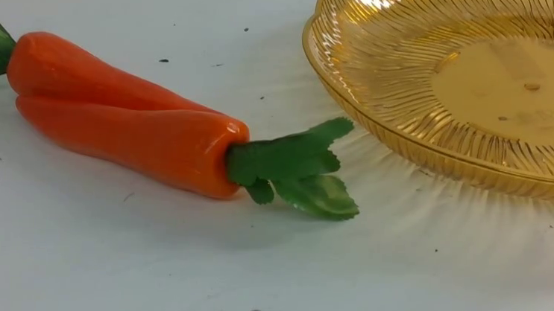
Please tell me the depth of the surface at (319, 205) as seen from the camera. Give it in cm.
That's 30.7 centimeters.
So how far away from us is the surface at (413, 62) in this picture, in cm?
Its depth is about 41.3 centimeters.
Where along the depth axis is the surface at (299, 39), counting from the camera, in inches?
17.6 inches from the camera.
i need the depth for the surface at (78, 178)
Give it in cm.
Looks like 34.0 centimeters.
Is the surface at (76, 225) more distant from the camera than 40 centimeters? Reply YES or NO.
NO
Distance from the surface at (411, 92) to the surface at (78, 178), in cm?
19.0 centimeters
